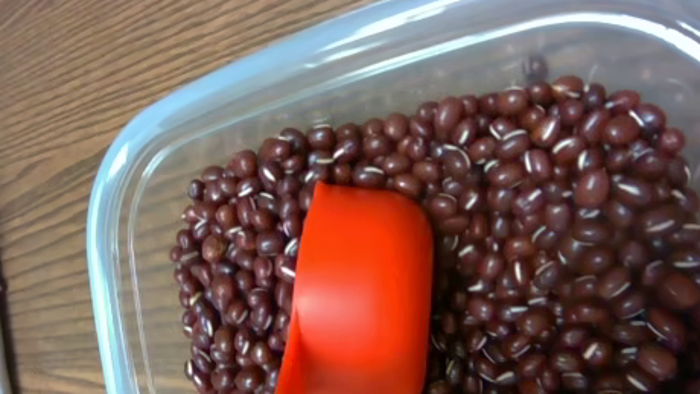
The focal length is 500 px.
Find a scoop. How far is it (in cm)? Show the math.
Position in the image: (355, 364)
Edge pixels: (288, 335), (423, 358)
Span in pixels = √((423 − 288)² + (358 − 335)²) = 137 px
Real span ≈ 3.2 cm
Distance = focal length × real span / span in pixels = 500 × 3.2 / 137 = 11.7 cm
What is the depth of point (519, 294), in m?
0.113
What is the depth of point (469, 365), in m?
0.123
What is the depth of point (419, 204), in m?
0.124
